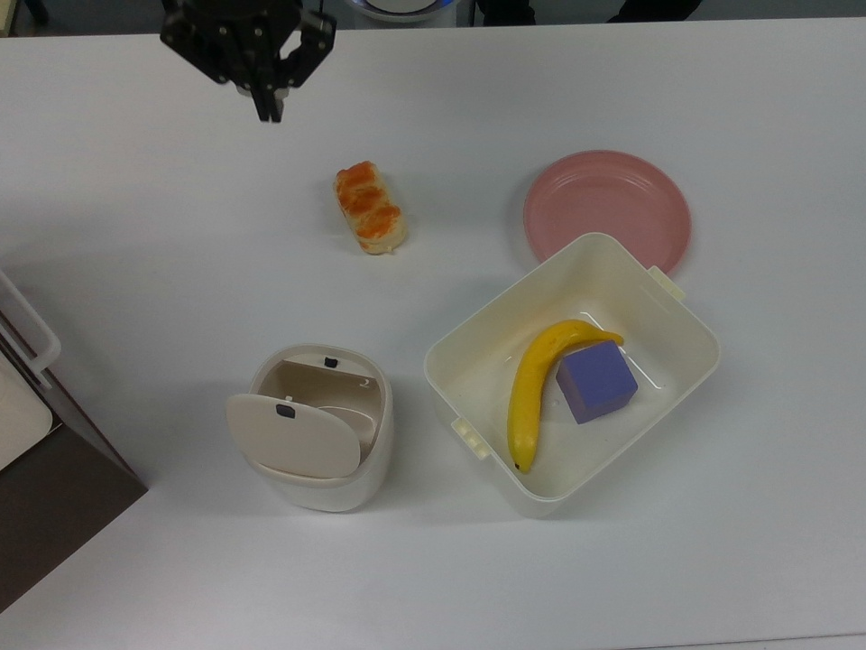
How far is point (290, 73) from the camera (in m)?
0.612
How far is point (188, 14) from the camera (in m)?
0.568
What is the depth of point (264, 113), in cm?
65.7
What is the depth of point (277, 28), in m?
0.574
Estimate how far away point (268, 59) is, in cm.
59.3
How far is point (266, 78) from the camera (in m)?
0.617
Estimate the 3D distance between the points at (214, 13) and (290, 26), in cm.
5.8
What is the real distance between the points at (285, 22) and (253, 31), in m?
0.024
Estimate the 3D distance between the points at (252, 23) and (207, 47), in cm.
5.7
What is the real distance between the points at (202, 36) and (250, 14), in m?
0.090
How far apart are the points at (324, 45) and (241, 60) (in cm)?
6.6
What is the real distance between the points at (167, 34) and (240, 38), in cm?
5.3
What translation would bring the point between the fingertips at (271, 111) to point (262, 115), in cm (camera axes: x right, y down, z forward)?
-0.5, 0.6, -1.1
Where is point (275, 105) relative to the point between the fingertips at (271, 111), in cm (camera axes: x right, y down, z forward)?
0.9, 0.1, -2.4
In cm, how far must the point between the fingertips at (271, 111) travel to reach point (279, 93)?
3.3
